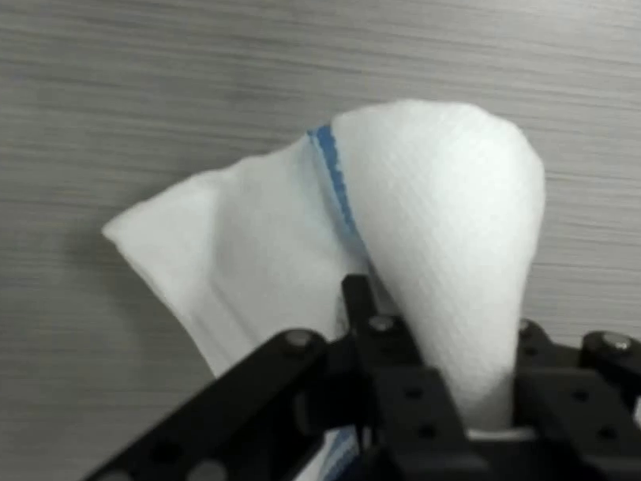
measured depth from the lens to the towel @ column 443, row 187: 133 millimeters
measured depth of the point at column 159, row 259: 181 millimeters
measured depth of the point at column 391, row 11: 182 millimeters
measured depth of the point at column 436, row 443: 86 millimeters
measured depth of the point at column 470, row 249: 128 millimeters
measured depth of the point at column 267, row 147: 187 millimeters
